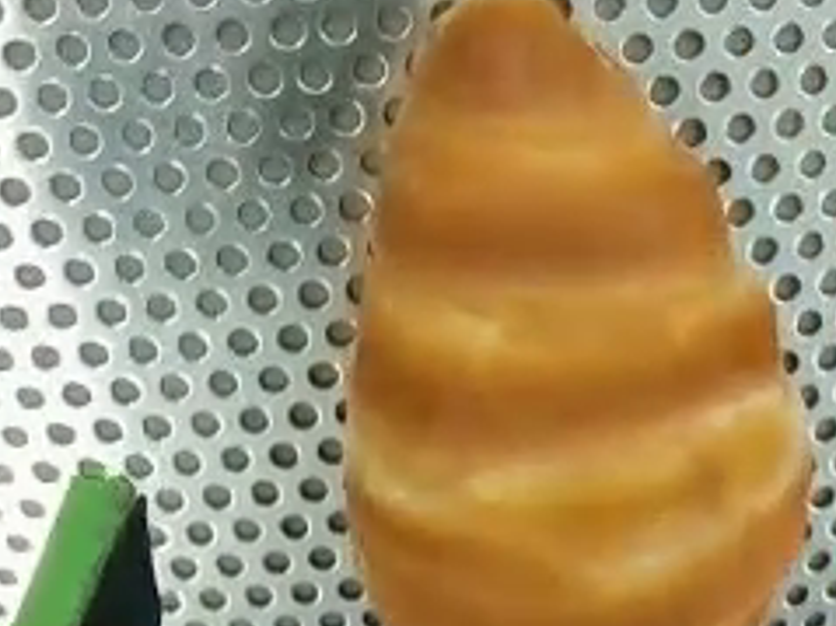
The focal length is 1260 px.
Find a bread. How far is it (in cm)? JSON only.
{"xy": [578, 431], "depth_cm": 15.8}
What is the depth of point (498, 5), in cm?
16.7
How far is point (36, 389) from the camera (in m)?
0.195
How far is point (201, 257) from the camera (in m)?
0.190
